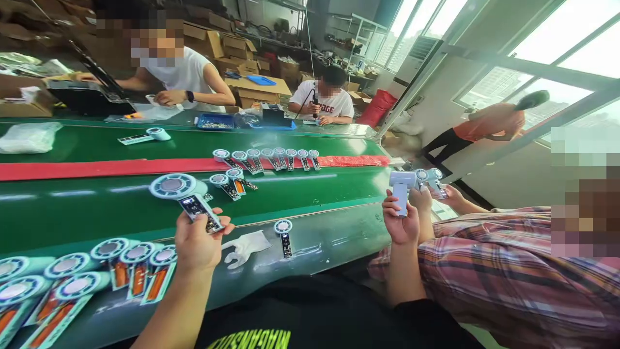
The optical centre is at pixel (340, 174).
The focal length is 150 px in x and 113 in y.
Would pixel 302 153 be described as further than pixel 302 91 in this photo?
No

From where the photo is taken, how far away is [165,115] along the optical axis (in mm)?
806

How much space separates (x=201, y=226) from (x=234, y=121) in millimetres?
986

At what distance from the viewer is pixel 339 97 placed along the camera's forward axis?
3.864 feet

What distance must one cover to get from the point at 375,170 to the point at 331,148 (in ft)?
3.350

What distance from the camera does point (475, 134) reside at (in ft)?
6.229

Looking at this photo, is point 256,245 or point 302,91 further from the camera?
point 302,91

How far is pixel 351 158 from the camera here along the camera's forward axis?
988 mm

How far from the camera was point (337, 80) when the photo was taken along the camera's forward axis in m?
0.965

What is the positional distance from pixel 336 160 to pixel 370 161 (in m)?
0.241

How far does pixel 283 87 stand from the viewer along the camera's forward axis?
2.348 meters

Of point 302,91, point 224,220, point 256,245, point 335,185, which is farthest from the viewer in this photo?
point 302,91

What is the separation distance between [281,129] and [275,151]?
36.4 cm

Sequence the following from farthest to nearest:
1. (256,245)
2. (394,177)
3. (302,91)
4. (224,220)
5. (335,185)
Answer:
(302,91) > (335,185) > (256,245) > (394,177) > (224,220)

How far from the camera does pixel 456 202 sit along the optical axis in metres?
0.548

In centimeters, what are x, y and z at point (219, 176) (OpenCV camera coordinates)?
(-51.5, 1.4, 64.7)

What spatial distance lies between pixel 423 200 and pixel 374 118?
2835 mm

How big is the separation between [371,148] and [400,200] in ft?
3.480

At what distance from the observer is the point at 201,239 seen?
0.240 meters

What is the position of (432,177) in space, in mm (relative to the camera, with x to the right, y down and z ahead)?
(349, 15, 577)

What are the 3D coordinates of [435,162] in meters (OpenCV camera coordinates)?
(1.575, -0.258, 2.512)

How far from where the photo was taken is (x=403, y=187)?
0.361 metres
